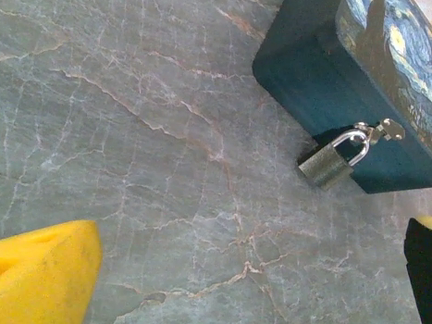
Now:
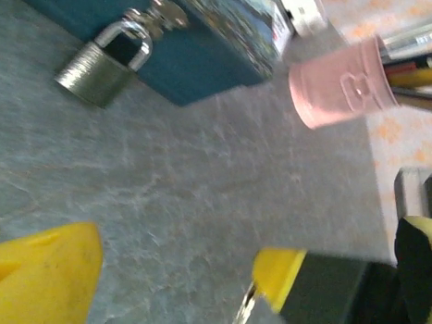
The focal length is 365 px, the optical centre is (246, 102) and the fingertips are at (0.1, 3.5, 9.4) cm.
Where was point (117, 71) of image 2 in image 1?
[342, 166]
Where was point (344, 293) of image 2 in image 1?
out of view
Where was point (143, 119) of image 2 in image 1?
[344, 202]
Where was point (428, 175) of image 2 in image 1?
out of view
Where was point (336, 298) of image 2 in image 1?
out of view
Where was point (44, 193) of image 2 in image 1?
[286, 250]
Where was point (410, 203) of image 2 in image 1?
out of view
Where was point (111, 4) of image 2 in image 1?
[347, 118]
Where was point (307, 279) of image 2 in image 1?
out of view
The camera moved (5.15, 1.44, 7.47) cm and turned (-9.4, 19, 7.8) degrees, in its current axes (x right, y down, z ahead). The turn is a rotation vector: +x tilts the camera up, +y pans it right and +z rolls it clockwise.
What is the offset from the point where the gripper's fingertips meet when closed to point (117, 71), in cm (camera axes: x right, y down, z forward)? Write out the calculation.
In image 1: (342, 166)
Lens distortion: small
Corrected for the turn = (342, 166) rotated by (9.4, -19, -7.8) degrees = (222, 99)
Disparity in x = 222 - 117 = 105 px
Pixels from centre = 222 - 246 = -24 px
Depth = (focal length · move right - pixels from centre · move ahead) / disparity = (365 · 5.15 - (-24) · 7.47) / 105 = (1879.75 - (-179.28)) / 105 = 2059.03 / 105 = 19.6 cm
Right of the camera = (x - centre x) · depth / focal length = (117 - 246) · 19.6 / 365 = -6.9 cm
Down from the camera = (y - centre y) · depth / focal length = (71 - 102) · 19.6 / 365 = -1.7 cm
Offset = (right, down, depth) - fingertips = (-6.9, -1.7, 19.6) - (0.1, 3.5, 9.4) = (-7.0, -5.2, 10.2) cm
Between the fingers? no
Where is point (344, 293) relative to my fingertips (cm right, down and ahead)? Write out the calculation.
In image 1: out of view, so can't triangulate
Depth by eye ≈ 18.4 cm
Right of the camera = (x - centre x) · depth / focal length = (344 - 246) · 18.4 / 365 = 4.9 cm
Down from the camera = (y - centre y) · depth / focal length = (293 - 102) · 18.4 / 365 = 9.6 cm
Offset = (right, down, depth) - fingertips = (4.9, 9.6, 18.4) - (0.1, 3.5, 9.4) = (4.8, 6.1, 9.0) cm
Between the fingers? no
